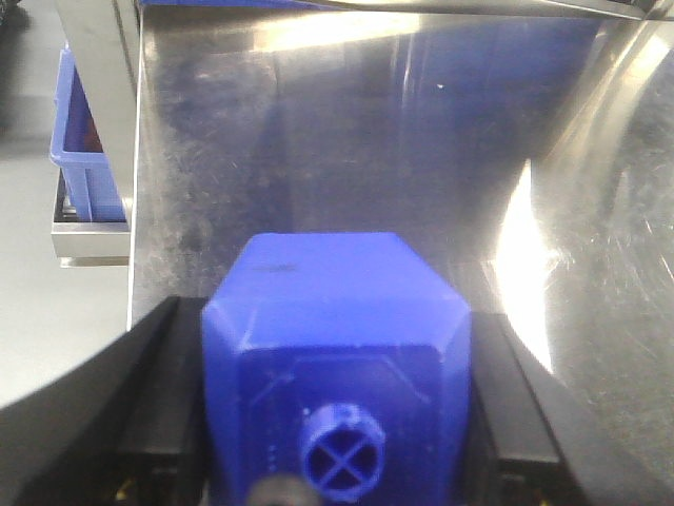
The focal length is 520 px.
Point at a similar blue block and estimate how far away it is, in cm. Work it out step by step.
Pixel: (338, 337)
Opposite edges: (204, 369), (468, 369)
Apparent size = 468 - 204 = 264 px
Actual size ≈ 4.2 cm
Distance = focal length × actual size / apparent size = 520 × 4.2 / 264 = 8.3 cm
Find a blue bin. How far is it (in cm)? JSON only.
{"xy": [76, 152], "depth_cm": 75.8}
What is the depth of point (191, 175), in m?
0.369
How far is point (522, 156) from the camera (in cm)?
43.7
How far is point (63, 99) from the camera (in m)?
0.769
